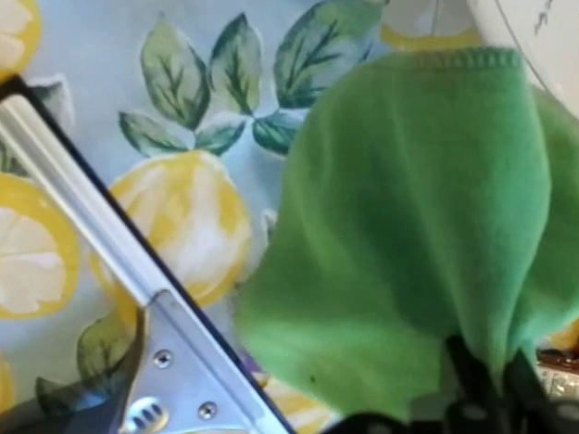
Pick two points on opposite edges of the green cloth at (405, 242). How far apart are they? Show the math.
Real size ≈ 11.2 cm
Endpoints: (259, 362), (565, 112)
Size in pixels = √((565 - 259)² + (362 - 112)²) = 395 px
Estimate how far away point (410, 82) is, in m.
0.154
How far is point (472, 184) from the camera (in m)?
0.149
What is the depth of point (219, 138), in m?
0.279
